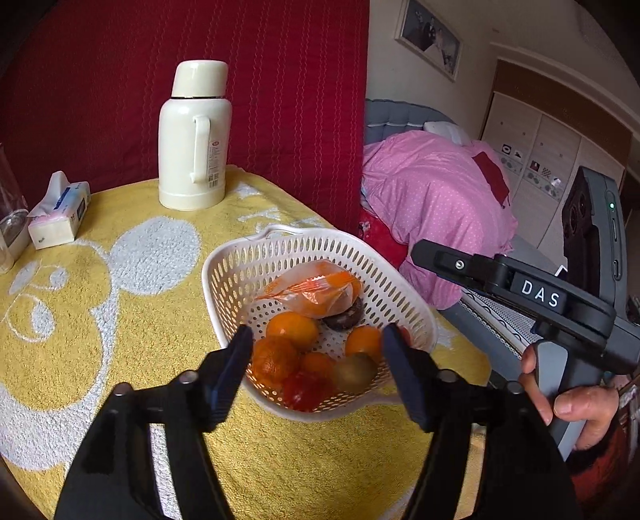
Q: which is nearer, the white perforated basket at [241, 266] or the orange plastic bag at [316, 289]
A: orange plastic bag
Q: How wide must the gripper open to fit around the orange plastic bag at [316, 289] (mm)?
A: 48
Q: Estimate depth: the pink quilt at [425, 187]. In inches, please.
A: 40.4
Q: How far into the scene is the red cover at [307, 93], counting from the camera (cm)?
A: 86.5
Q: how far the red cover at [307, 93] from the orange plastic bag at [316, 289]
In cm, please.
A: 101.1
